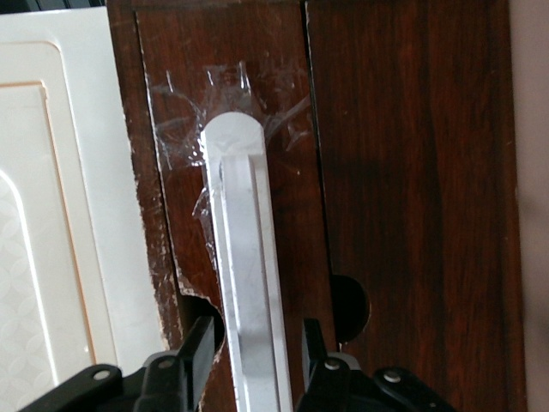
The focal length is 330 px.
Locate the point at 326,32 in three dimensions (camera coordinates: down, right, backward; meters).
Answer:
(-0.090, 0.025, -0.167)

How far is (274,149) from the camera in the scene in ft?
0.554

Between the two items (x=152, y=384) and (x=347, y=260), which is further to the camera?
(x=347, y=260)

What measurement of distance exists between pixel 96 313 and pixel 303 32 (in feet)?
0.607

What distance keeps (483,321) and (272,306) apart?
0.426 feet

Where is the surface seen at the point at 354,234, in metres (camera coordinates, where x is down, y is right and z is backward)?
(0.013, 0.042, -0.181)

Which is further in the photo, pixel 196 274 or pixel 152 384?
pixel 196 274

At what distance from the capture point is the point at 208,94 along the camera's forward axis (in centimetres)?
16.2

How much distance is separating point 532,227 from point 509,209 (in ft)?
0.047

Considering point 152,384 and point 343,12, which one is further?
point 343,12

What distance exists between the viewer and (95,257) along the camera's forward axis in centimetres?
17.9

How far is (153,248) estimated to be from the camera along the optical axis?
6.65 inches

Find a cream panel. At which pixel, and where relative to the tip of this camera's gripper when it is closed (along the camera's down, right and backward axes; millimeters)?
(51, 215), offset (-50, -107, -11)

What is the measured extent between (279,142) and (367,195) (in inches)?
2.19

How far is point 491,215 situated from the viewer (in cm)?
19.0

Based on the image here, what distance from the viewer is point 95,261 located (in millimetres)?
179

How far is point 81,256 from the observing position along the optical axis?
178mm

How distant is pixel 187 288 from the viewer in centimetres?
17.2
